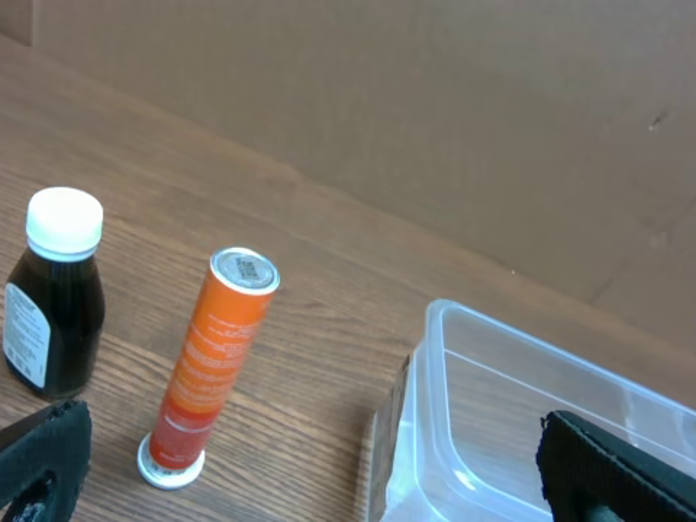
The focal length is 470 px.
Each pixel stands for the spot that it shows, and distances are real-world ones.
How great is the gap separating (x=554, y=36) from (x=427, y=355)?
16.72 inches

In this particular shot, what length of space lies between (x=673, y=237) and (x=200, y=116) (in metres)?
0.607

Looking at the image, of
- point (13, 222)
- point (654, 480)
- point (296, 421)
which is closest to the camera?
point (654, 480)

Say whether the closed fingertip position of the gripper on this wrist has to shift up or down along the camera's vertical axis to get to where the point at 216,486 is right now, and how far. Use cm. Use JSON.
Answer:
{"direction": "down", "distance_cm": 8.7}

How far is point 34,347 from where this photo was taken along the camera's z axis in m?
0.219

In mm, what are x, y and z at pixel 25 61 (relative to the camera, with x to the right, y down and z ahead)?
(-387, -240, 535)

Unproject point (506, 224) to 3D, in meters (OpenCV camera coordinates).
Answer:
(0.202, -0.047, 0.619)

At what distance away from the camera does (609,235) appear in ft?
2.001

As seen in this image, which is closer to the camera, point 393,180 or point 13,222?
point 13,222

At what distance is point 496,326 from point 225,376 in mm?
163

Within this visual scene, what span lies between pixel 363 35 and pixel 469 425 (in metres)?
0.416

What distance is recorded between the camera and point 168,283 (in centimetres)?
35.0

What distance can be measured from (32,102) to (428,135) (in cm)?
44.0

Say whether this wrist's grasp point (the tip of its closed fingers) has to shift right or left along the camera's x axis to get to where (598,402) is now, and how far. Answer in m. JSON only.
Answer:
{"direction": "right", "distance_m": 0.165}

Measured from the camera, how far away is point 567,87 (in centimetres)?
52.8

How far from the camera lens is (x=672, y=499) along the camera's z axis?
2.55 inches

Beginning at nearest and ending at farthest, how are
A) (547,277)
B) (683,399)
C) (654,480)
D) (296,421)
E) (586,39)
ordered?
1. (654,480)
2. (296,421)
3. (586,39)
4. (683,399)
5. (547,277)

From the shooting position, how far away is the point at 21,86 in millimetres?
487

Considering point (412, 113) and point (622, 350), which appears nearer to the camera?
point (412, 113)

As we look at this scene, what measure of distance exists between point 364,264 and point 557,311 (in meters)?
0.277

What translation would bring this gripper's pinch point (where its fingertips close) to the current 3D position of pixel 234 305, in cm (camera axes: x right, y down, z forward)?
(-3.3, -1.8, 7.0)

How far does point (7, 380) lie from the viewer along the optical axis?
239 mm

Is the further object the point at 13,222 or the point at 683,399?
the point at 683,399

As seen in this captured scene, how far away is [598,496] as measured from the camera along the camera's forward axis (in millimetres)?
80

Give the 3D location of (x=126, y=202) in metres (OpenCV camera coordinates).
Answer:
(-0.198, -0.052, 0.407)

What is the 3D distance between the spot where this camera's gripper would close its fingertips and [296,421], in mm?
221

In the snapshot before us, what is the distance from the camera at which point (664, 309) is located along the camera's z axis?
65.6cm
